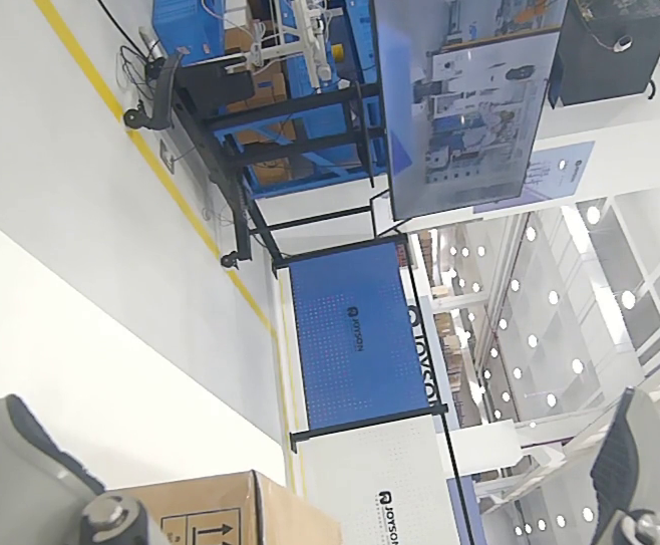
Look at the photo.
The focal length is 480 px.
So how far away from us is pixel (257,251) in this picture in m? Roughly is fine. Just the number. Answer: 3.6
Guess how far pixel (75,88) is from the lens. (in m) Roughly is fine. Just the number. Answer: 1.8
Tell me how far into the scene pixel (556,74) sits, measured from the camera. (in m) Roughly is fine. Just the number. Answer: 3.1
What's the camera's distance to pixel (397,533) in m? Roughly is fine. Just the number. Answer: 2.8
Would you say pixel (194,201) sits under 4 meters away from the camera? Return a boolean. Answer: True
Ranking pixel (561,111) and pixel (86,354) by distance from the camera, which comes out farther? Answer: pixel (561,111)
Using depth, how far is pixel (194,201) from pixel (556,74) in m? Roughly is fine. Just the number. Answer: 2.3
